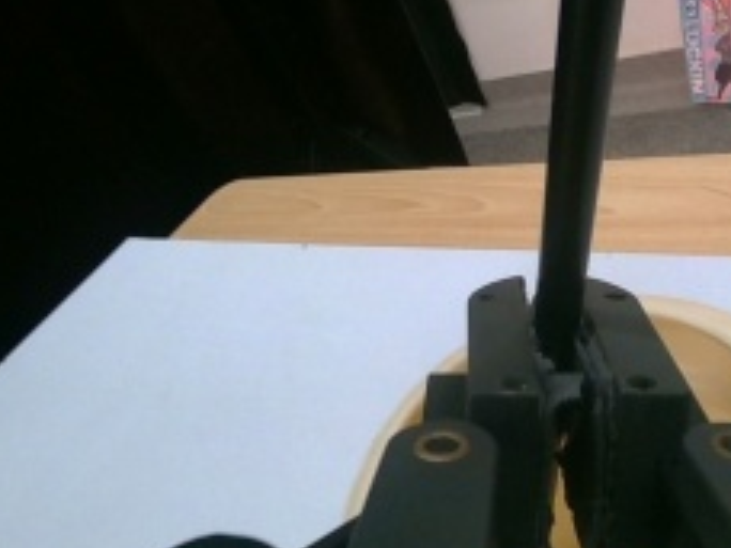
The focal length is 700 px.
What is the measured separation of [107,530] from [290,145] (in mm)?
1275

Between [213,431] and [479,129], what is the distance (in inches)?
63.41

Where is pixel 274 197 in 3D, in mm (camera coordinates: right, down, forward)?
(-68, -59, 563)

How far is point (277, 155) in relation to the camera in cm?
154.3

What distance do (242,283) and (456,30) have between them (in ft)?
5.07

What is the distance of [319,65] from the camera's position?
4.840 ft

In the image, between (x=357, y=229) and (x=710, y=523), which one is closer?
(x=710, y=523)

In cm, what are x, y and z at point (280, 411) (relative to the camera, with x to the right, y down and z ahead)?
(-3.8, 6.4, 33.1)

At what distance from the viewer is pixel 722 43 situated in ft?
4.49

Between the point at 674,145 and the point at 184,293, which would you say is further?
the point at 674,145

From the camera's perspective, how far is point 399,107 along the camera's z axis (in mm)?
1461

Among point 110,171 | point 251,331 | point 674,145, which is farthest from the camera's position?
point 674,145

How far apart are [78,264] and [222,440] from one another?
3.419ft

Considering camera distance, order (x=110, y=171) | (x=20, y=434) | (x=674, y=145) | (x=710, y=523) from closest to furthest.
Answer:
(x=710, y=523) < (x=20, y=434) < (x=110, y=171) < (x=674, y=145)

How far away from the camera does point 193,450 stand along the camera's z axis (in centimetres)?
34.1

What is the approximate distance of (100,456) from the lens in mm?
376

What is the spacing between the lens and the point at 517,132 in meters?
1.74

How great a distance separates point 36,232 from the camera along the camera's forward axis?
122.9cm

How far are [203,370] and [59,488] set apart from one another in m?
0.09

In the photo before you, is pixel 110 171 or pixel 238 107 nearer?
pixel 110 171

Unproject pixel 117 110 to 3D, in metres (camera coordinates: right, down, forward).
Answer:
(-0.431, -0.289, 1.341)

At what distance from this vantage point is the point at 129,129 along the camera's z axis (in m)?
1.36
